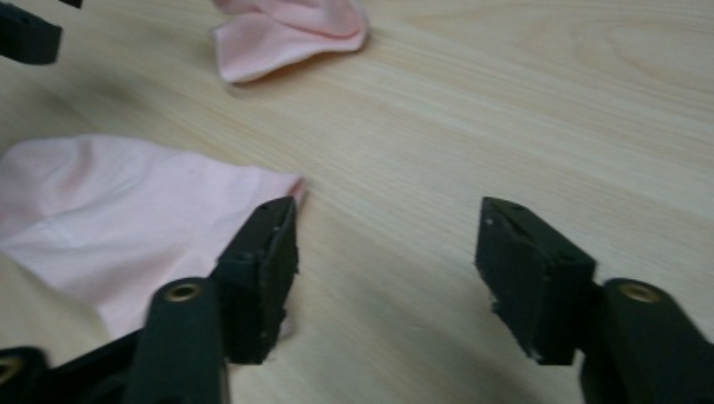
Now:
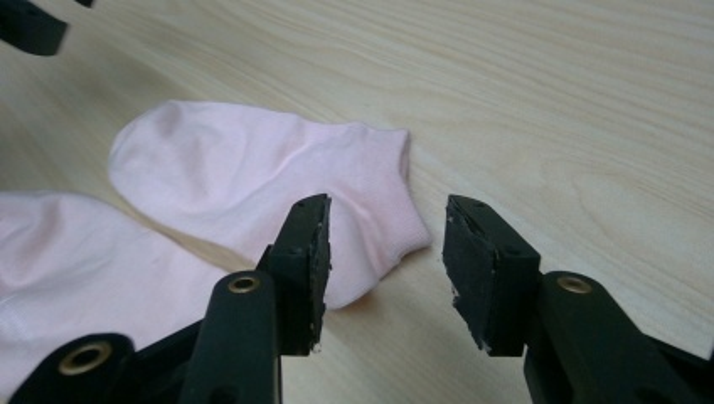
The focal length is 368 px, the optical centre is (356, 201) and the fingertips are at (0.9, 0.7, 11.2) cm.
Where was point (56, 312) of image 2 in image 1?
[100, 224]
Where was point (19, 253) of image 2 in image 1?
[60, 185]
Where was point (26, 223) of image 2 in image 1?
[63, 160]
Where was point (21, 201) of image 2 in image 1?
[55, 144]
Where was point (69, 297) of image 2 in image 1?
[111, 210]
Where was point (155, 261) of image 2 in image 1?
[190, 172]
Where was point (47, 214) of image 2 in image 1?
[83, 150]
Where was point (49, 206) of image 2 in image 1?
[83, 144]
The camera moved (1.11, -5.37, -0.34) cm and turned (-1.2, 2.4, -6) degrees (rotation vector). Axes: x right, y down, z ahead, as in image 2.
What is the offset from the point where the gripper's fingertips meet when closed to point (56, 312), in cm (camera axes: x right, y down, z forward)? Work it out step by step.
In image 1: (100, 224)
Lens distortion: small
With the camera's turn undone = (100, 224) rotated by (1.2, -2.4, 6) degrees = (76, 188)
Disparity in y = 188 - 312 = -124 px
Pixels from centre = 188 - 201 = -13 px
Depth = (focal length * move down - pixels from centre * move ahead) / disparity = (368 * (-5.37) - (-13) * (-0.34)) / (-124) = (-1976.16 - 4.42) / (-124) = -1980.58 / (-124) = 16.0 cm
Right of the camera ≈ -13.2 cm
Down from the camera ≈ 4.9 cm
From the fingertips = (right, down, depth) - fingertips = (-13.2, 4.9, 16.0) - (0.9, 0.7, 11.2) = (-14.1, 4.2, 4.8) cm
Would closing now pinch that exact spot? no
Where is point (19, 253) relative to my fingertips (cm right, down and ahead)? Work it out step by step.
In image 1: (60, 185)
Lens distortion: small
With the camera's turn undone = (60, 185) rotated by (1.2, -2.4, 6) degrees = (37, 144)
Disparity in y = 144 - 253 = -109 px
Pixels from centre = 144 - 201 = -57 px
Depth = (focal length * move down - pixels from centre * move ahead) / disparity = (368 * (-5.37) - (-57) * (-0.34)) / (-109) = (-1976.16 - 19.38) / (-109) = -1995.54 / (-109) = 18.3 cm
Right of the camera ≈ -17.0 cm
Down from the camera ≈ 2.6 cm
From the fingertips = (right, down, depth) - fingertips = (-17.0, 2.6, 18.3) - (0.9, 0.7, 11.2) = (-17.9, 1.9, 7.1) cm
Would closing now pinch that exact spot? no
